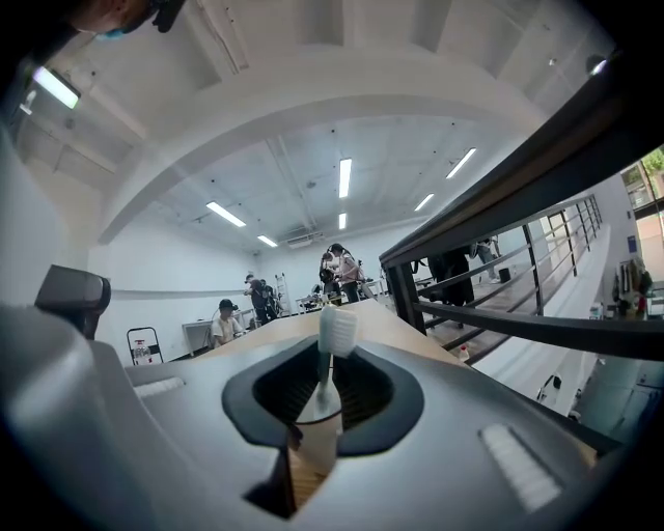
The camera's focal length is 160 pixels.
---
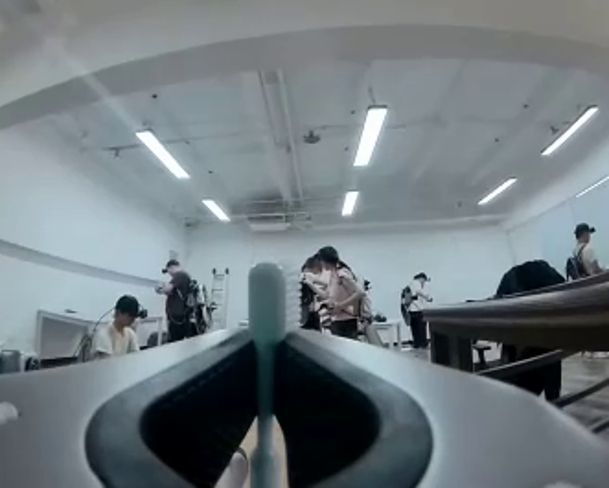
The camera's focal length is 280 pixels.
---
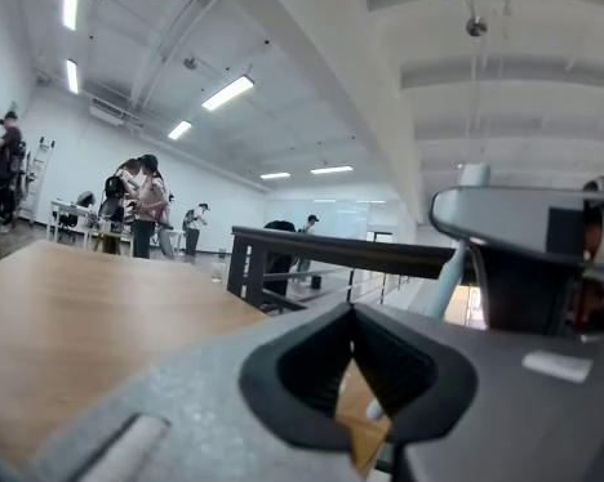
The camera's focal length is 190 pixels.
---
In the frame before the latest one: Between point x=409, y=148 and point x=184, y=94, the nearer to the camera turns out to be point x=184, y=94.
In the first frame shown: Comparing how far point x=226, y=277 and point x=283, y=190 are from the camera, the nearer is point x=283, y=190.
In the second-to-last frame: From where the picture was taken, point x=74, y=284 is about 3.05 meters away.
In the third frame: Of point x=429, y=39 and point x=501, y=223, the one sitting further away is point x=429, y=39.
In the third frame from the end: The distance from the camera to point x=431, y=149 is 2.89 meters.
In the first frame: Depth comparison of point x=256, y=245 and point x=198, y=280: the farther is point x=256, y=245.
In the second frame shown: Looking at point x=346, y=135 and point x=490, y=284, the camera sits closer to point x=346, y=135.
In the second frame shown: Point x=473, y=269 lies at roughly 4.83 meters from the camera.
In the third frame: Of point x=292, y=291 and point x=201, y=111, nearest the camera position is point x=292, y=291.
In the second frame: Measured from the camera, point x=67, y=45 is 0.99 meters away.
